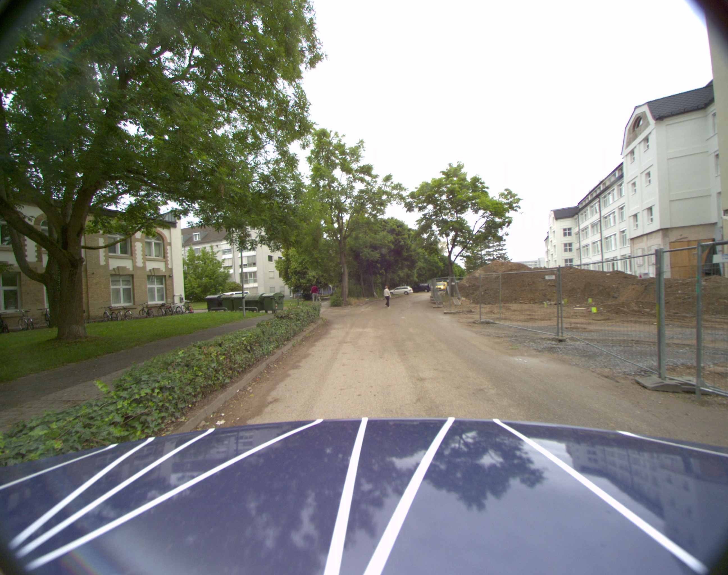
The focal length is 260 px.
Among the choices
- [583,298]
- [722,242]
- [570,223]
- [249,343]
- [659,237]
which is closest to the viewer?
[249,343]

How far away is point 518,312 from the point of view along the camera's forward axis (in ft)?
44.2

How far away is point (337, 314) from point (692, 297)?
16856 mm

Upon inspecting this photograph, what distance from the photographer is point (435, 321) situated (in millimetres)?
12006

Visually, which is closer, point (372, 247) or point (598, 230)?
point (372, 247)

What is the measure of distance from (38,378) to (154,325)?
884cm

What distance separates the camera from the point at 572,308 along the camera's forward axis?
45.3ft

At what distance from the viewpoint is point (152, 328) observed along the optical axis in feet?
37.7

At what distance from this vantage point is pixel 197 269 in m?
36.5

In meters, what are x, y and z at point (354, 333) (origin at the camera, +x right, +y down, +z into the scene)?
(-0.42, 1.63, 9.59)

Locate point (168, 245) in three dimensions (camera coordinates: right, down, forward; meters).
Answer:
(-16.23, -3.68, 21.06)

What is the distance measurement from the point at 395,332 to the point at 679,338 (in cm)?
797

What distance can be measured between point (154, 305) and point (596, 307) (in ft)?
96.0

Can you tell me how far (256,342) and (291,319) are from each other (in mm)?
2734

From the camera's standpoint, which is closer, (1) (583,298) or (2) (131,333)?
(2) (131,333)

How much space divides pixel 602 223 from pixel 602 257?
21.6ft

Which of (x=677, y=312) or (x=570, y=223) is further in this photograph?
(x=570, y=223)

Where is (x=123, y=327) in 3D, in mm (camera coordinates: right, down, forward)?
(-11555, 1790, 12218)

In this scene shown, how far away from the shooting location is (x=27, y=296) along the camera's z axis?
47.8ft

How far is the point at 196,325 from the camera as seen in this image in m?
11.8

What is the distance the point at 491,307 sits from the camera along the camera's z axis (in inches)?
658

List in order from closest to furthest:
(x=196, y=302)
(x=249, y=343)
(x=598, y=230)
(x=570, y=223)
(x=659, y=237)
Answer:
(x=249, y=343)
(x=659, y=237)
(x=196, y=302)
(x=598, y=230)
(x=570, y=223)

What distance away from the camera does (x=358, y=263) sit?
89.8ft
